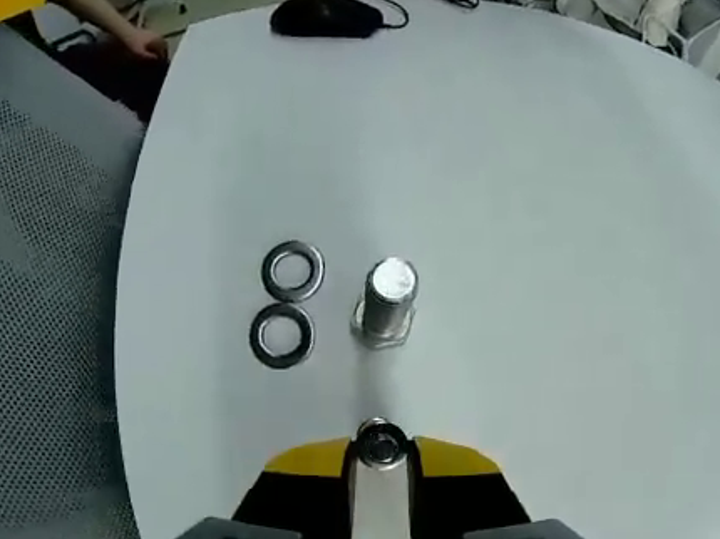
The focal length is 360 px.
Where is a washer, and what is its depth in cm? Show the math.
Pixel: (295, 246)
Endpoints: (262, 272), (324, 272)
Apparent size = 324 - 262 = 62 px
Real size ~ 3.6 cm
Depth = focal length * real size / apparent size = 360 * 3.6 / 62 = 20.9 cm
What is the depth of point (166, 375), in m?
0.175
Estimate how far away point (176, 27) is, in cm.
167.2
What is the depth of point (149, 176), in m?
0.221
